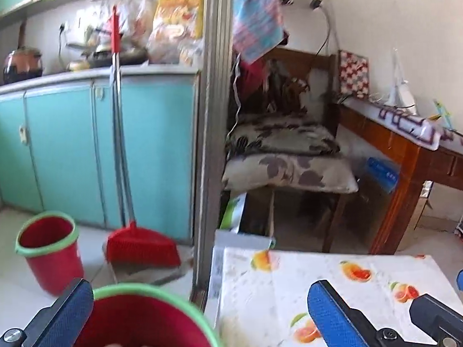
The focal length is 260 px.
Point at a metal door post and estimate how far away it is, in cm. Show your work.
Pixel: (212, 137)
Edges: (199, 117), (227, 118)
Size in pixels = sqrt((227 - 199)^2 + (118 - 117)^2) = 28 px
Actual size: about 7.3 cm
Depth = focal length * actual size / size in pixels = 260 * 7.3 / 28 = 67.8 cm
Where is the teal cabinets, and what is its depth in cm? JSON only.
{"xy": [57, 154], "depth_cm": 105.4}
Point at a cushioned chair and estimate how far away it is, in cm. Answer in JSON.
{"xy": [287, 167], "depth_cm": 86.2}
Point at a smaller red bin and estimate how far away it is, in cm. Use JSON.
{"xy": [49, 250], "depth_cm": 71.4}
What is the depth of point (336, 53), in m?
1.055
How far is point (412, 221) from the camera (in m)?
1.063
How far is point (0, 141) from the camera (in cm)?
108.6
